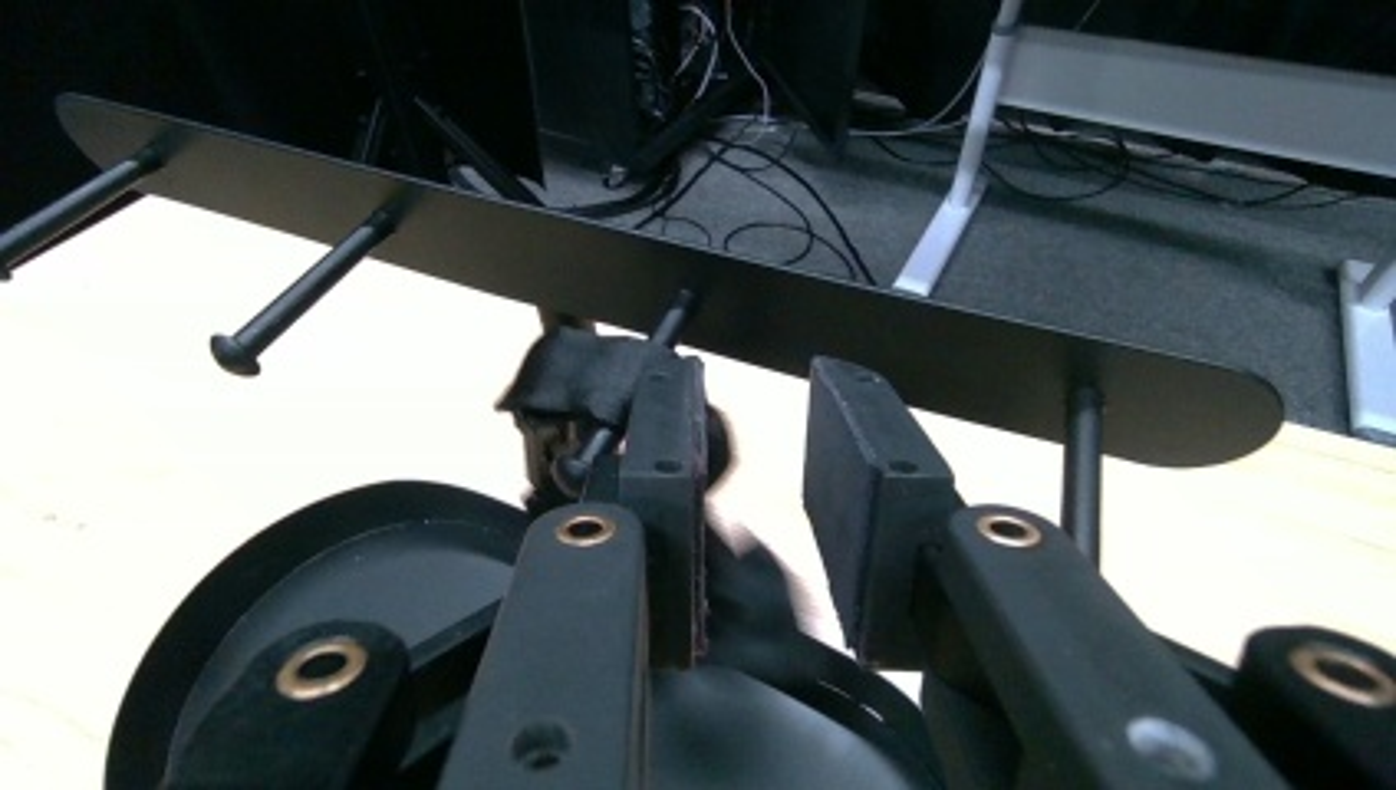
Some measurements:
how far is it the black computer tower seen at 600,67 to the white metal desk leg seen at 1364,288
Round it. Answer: about 1.46 meters
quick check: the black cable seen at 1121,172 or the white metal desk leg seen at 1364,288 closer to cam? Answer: the white metal desk leg
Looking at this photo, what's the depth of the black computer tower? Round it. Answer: about 1.43 meters
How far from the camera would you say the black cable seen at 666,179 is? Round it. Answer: about 1.68 meters
